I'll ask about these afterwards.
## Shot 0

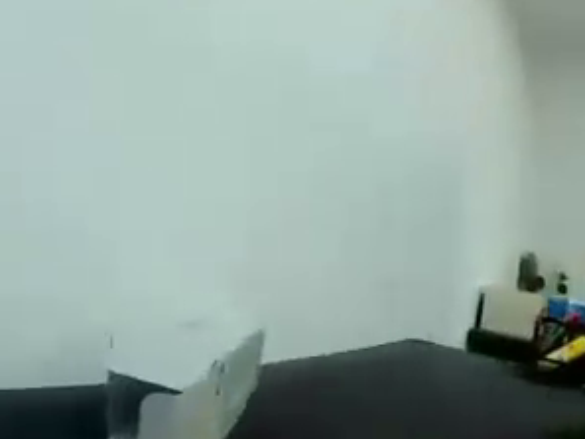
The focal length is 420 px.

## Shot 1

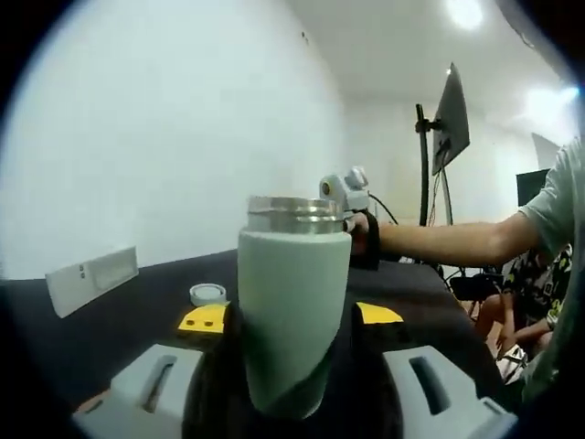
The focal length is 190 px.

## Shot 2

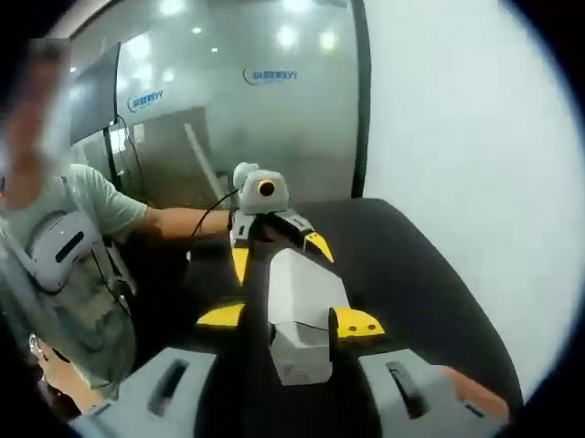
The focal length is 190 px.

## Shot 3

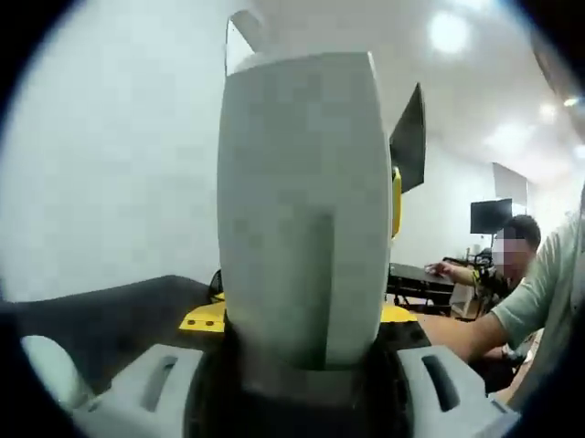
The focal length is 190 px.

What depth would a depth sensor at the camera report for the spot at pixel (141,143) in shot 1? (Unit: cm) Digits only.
33

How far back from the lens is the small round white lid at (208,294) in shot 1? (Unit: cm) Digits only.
27

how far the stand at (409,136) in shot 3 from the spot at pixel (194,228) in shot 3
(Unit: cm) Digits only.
91

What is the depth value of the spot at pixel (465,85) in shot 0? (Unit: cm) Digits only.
108

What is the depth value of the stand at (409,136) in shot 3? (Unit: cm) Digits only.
52

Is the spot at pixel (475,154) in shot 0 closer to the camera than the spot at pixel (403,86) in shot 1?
Yes.

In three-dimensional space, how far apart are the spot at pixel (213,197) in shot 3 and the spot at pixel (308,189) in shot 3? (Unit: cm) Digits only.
92

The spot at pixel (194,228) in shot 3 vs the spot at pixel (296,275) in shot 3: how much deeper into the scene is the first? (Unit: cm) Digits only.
70

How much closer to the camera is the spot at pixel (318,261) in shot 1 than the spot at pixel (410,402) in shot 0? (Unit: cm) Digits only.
30

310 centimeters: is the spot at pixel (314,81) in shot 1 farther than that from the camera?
No.

